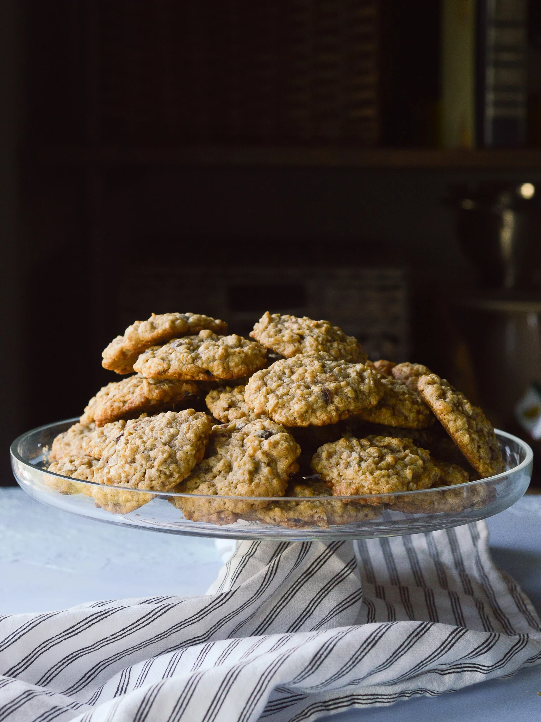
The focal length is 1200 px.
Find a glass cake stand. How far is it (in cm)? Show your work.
Location: (271, 509)
Edges: (22, 487), (508, 505)
Span in the image = √((508 − 22)² + (505 − 487)²) = 486 px
True span ≈ 26.6 cm
Depth = focal length × true span ÷ span in the image = 1200 × 26.6 ÷ 486 = 65.7 cm
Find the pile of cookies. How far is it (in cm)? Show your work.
Location: (272, 427)
Edges: (59, 434), (496, 442)
Span in the image = √((496 − 59)² + (442 − 434)²) = 437 px
True span ≈ 25.2 cm
Depth = focal length × true span ÷ span in the image = 1200 × 25.2 ÷ 437 = 69.2 cm
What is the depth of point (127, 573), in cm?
81.3
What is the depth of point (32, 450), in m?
0.807
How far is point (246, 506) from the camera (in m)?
0.638
